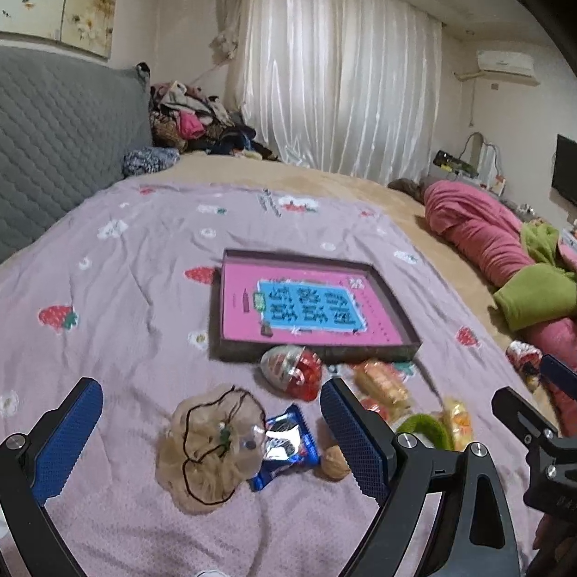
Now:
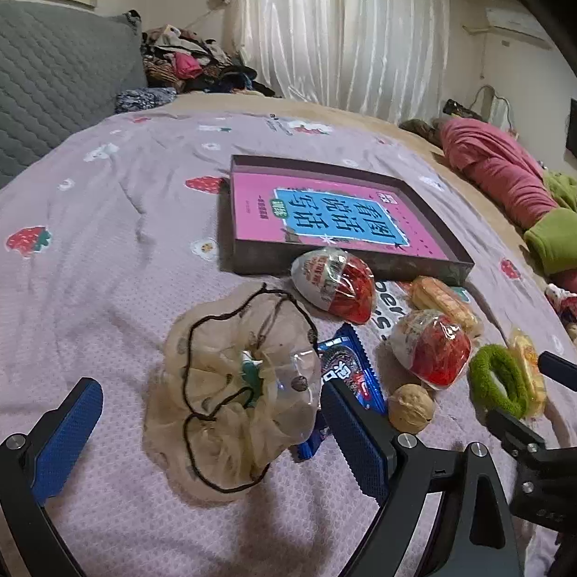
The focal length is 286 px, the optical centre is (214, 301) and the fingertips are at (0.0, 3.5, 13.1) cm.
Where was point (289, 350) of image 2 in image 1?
[248, 424]
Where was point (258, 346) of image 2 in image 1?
[228, 421]
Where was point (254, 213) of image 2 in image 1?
[238, 307]
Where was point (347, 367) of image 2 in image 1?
[292, 432]
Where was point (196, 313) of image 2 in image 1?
[192, 401]
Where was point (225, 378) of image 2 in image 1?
[208, 439]
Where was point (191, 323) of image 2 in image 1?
[189, 407]
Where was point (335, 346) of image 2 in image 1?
[282, 420]
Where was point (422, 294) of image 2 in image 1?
[364, 376]
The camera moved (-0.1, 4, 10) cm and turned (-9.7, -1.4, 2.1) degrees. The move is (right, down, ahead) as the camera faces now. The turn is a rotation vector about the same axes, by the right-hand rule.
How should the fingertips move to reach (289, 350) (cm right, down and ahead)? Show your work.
Match in image 1: (248, 424)
Lens distortion: small
Without the rotation = (248, 424) rotated by (9.7, 1.4, -2.1) degrees = (256, 369)
Disparity in x = 256 - 289 = -33 px
Pixels from centre = 256 - 214 = 42 px
Depth = (focal length * move right - pixels from centre * move ahead) / disparity = (286 * (-0.1) - 42 * 10) / (-33) = (-28.6 - 420) / (-33) = -448.6 / (-33) = 13.6 cm
Right of the camera ~ 3.7 cm
Down from the camera ~ 2.4 cm
From the fingertips = (right, down, depth) - fingertips = (3.7, 2.4, 13.6) - (0.0, 3.5, 13.1) = (3.7, -1.1, 0.5) cm
Would closing now pinch that exact spot? maybe
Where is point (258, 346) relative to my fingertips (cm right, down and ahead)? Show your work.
Match in image 1: (228, 421)
Lens distortion: too large to triangulate
Depth by eye ~ 14.7 cm
Right of the camera = (x - centre x) * depth / focal length = (258 - 214) * 14.7 / 286 = 2.3 cm
Down from the camera = (y - centre y) * depth / focal length = (346 - 301) * 14.7 / 286 = 2.3 cm
From the fingertips = (right, down, depth) - fingertips = (2.3, 2.3, 14.7) - (0.0, 3.5, 13.1) = (2.3, -1.2, 1.6) cm
Would closing now pinch that exact spot? no
